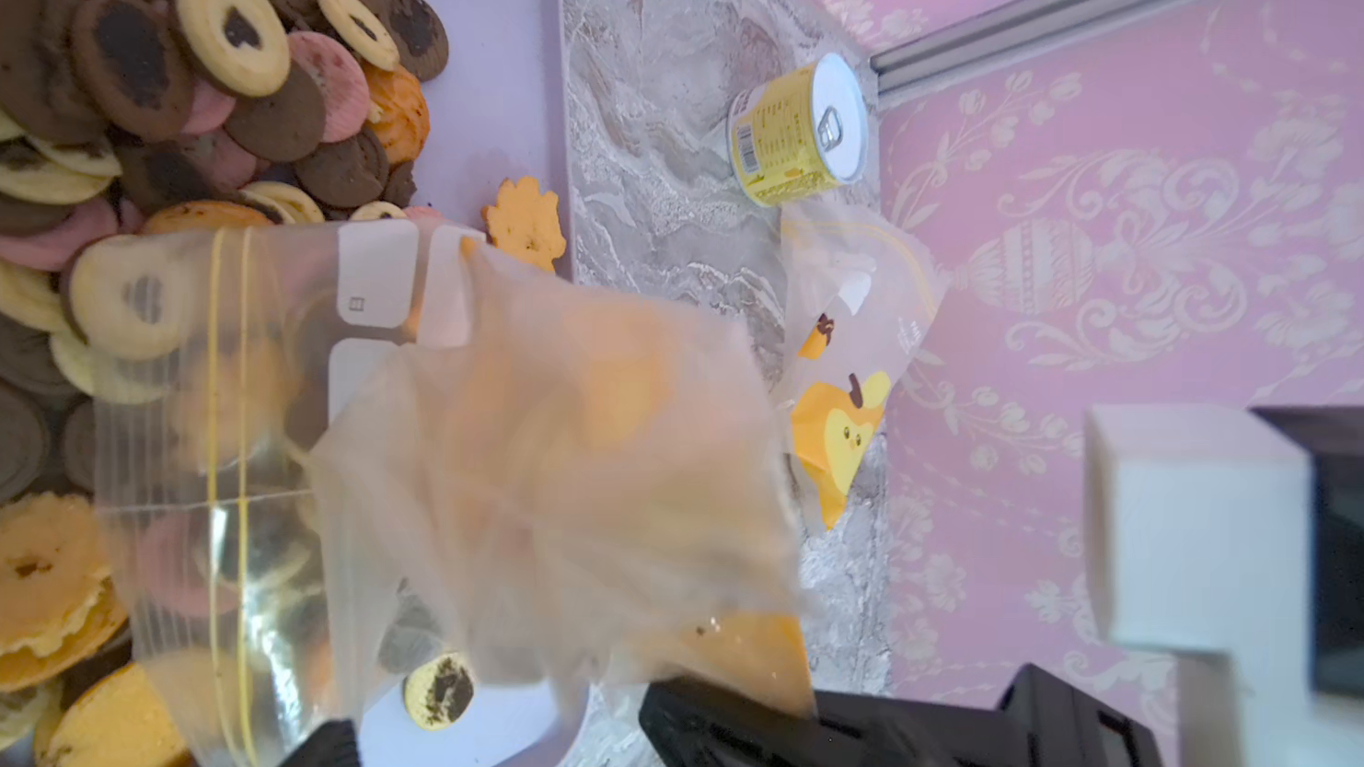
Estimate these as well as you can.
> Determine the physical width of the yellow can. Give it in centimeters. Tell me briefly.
The width of the yellow can is 9.6 cm.
